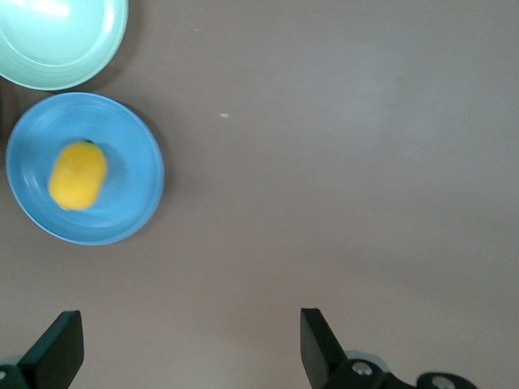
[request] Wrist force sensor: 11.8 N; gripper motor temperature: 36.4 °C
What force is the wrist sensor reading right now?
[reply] The wrist force sensor reads 11.8 N.
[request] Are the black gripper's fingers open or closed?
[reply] Open
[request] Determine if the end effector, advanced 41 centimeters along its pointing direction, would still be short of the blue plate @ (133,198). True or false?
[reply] false
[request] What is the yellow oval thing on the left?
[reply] It looks like a lemon.
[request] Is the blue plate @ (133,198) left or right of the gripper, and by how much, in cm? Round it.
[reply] left: 10
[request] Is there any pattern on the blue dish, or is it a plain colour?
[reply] Plain blue
